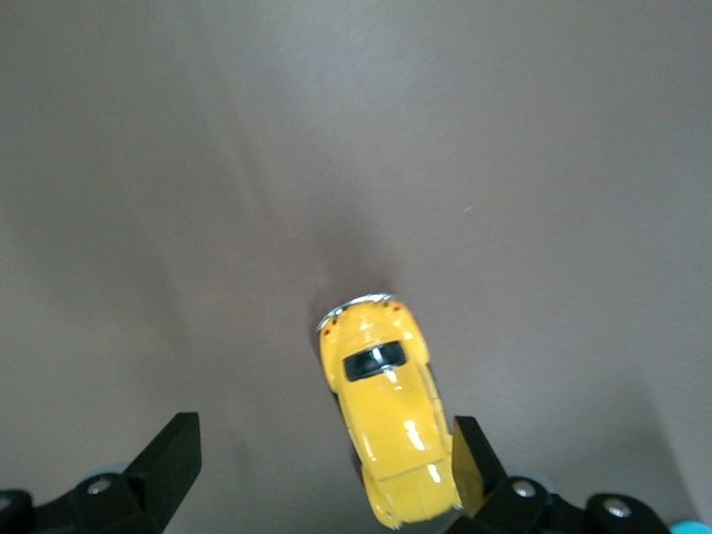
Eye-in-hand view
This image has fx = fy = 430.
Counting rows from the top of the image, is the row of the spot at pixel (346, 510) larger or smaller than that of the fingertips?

Larger.

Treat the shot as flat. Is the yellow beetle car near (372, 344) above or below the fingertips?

Above.

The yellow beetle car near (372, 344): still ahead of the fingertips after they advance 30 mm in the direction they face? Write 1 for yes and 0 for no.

0

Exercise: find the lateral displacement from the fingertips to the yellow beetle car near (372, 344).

1.6 cm right.

